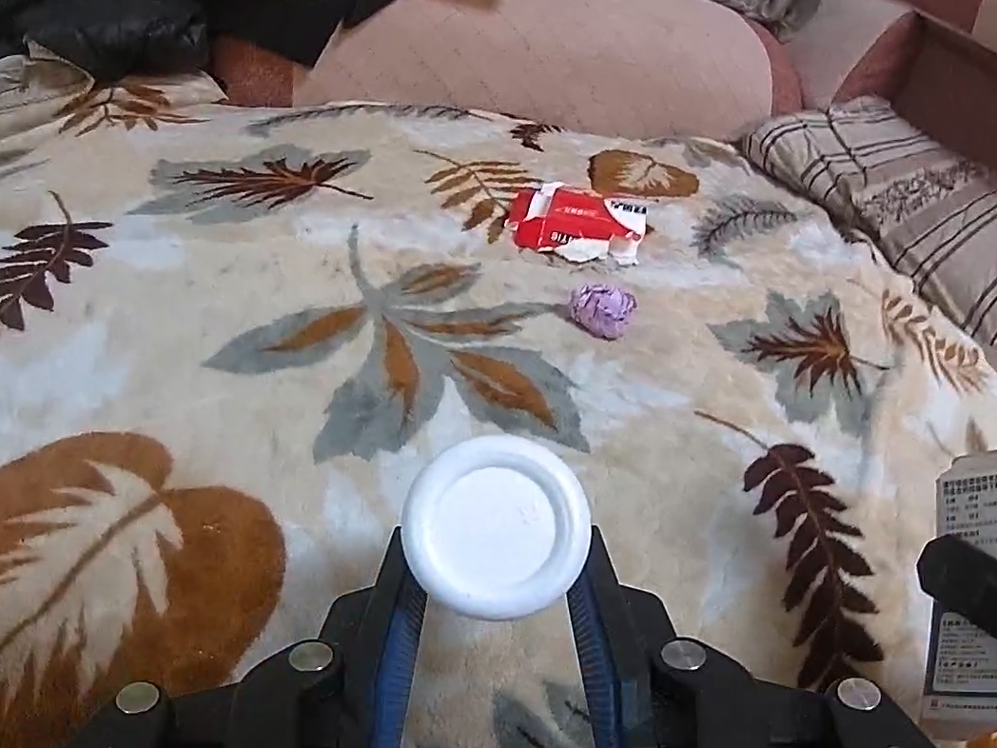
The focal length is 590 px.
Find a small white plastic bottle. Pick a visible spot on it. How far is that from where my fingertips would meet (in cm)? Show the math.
Where the fingertips would meet: pixel (497, 545), depth: about 13.1 cm
Small white plastic bottle: pixel (498, 541), depth: about 9.8 cm
Ahead = object depth - fingertip depth = 9.8 - 13.1 = -3.3 cm
Right of the fingertips: about 0.0 cm
Down from the fingertips: about -0.9 cm
Distance = sqrt(ahead^2 + right^2 + down^2) = sqrt((-3.3)^2 + 0.0^2 + (-0.9)^2) = 3.4 cm
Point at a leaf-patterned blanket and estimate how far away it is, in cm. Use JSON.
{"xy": [122, 350], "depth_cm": 19.9}
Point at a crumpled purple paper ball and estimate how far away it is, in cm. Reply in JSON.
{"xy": [604, 309], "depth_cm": 28.3}
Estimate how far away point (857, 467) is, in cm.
25.4
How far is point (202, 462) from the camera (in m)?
0.174
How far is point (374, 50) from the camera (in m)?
0.504
